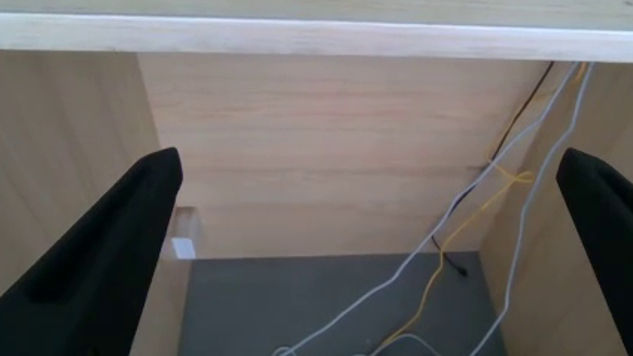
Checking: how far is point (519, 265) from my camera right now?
Point (519, 265) sits 40.1in from the camera.
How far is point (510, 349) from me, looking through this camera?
The depth at point (510, 349) is 42.3in.
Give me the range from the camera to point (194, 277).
The z-distance from the camera to point (194, 277) is 46.0in.
